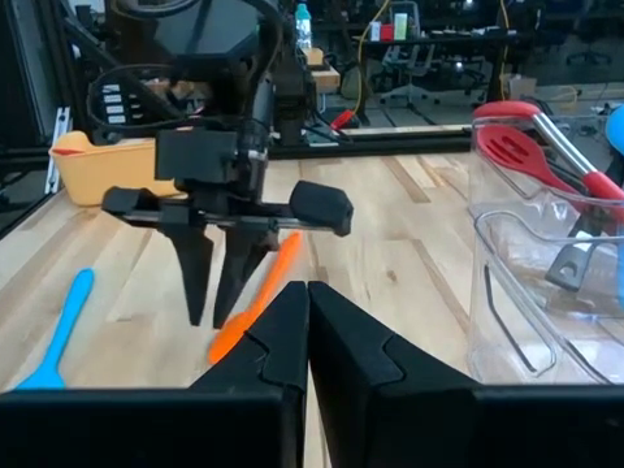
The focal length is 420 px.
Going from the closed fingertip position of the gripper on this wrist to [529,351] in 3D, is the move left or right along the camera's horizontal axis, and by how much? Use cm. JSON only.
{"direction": "right", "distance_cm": 15.9}

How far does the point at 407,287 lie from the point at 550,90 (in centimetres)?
451.1

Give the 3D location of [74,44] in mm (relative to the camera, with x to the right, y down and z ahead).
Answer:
(-372, -297, 628)

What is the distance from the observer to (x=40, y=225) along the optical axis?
515mm

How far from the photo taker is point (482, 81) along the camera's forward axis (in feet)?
13.15

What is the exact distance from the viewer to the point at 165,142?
0.26m

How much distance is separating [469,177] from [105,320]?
0.49 meters

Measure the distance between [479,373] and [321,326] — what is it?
257mm

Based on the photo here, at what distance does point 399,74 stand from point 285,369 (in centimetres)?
418.4

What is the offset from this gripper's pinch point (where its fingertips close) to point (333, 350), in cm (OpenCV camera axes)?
(0.3, 0.3, -2.9)

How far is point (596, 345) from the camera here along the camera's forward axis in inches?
13.00

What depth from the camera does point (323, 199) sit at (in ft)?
0.95

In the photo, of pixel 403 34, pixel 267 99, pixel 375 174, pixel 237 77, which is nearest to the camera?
pixel 237 77

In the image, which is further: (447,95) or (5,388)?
(447,95)

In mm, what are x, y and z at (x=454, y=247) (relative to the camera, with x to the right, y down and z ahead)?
(149, 15, 461)

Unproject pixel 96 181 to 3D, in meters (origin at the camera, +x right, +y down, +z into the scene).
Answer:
(-0.294, -0.072, 0.550)

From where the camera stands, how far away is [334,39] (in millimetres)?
3641

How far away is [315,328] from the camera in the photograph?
90mm

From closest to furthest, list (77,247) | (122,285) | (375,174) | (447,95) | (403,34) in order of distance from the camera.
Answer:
1. (122,285)
2. (77,247)
3. (375,174)
4. (403,34)
5. (447,95)

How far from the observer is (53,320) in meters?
0.35

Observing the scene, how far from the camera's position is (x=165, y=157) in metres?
0.26

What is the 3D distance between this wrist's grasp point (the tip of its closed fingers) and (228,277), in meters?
0.20

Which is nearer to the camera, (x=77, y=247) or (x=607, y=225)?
(x=607, y=225)

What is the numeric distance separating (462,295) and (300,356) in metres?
0.35

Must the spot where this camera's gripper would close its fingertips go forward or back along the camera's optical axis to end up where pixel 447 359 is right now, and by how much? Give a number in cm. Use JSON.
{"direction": "forward", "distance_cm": 20.6}

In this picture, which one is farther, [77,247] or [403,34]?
[403,34]

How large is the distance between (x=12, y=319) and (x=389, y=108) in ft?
13.20
